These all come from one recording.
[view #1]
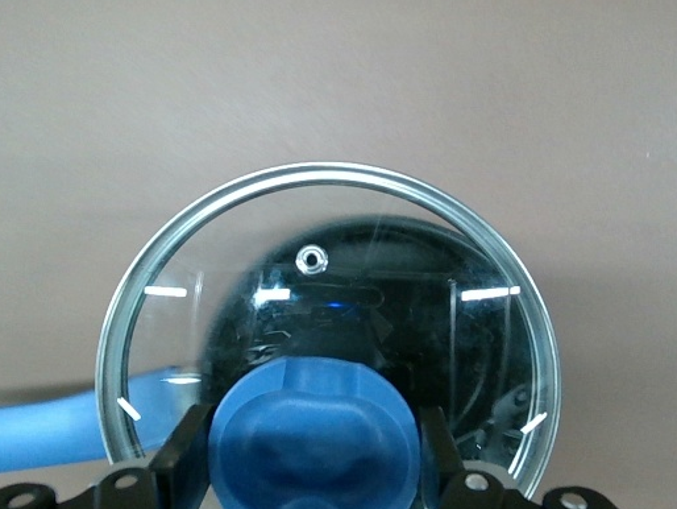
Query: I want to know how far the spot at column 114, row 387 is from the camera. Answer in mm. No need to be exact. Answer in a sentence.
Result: Measured from the camera, the spot at column 114, row 387 is 189 millimetres away.
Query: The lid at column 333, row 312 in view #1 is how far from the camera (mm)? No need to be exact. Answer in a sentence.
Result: The lid at column 333, row 312 in view #1 appears at a camera distance of 180 millimetres.
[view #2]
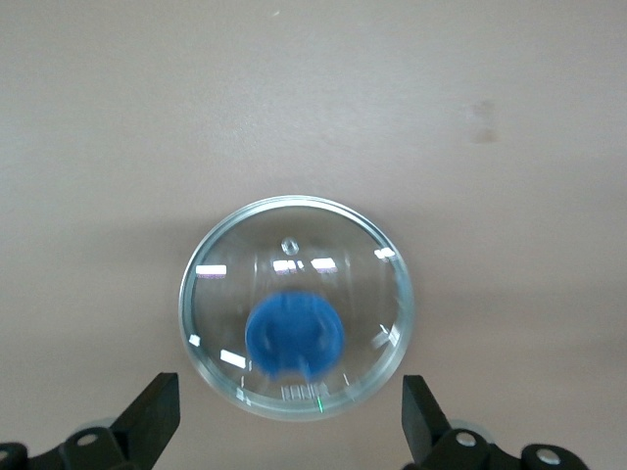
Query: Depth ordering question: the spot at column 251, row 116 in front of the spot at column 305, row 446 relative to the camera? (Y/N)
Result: Y
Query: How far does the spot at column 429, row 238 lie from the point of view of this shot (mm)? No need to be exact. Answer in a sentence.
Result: Along the camera's viewing axis, the spot at column 429, row 238 is 287 millimetres out.
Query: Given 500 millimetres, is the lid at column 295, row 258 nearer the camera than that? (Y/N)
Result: Y
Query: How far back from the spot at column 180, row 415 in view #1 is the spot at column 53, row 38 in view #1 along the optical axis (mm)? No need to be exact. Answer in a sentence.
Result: From the camera, the spot at column 53, row 38 in view #1 is more distant than the spot at column 180, row 415 in view #1 by 120 millimetres.
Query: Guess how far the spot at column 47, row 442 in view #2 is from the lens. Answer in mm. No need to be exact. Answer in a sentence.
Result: The distance between the lens and the spot at column 47, row 442 in view #2 is 305 millimetres.
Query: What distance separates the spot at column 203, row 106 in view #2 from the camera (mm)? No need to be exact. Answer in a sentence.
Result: In camera coordinates, the spot at column 203, row 106 in view #2 has a depth of 264 millimetres.
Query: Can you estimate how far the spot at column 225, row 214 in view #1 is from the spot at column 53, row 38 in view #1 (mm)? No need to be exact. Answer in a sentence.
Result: The distance of the spot at column 53, row 38 in view #1 from the spot at column 225, row 214 in view #1 is about 205 millimetres.
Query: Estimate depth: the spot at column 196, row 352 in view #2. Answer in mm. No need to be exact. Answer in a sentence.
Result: The distance between the lens and the spot at column 196, row 352 in view #2 is 295 millimetres.
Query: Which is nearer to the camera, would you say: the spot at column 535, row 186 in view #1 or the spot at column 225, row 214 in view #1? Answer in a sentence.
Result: Between the spot at column 535, row 186 in view #1 and the spot at column 225, row 214 in view #1, the one that comes first in depth is the spot at column 225, row 214 in view #1.
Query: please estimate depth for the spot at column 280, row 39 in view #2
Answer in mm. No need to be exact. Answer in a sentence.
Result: Measured from the camera, the spot at column 280, row 39 in view #2 is 258 millimetres away.
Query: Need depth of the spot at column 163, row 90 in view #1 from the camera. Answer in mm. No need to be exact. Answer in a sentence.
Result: From where the picture was taken, the spot at column 163, row 90 in view #1 is about 312 millimetres away.
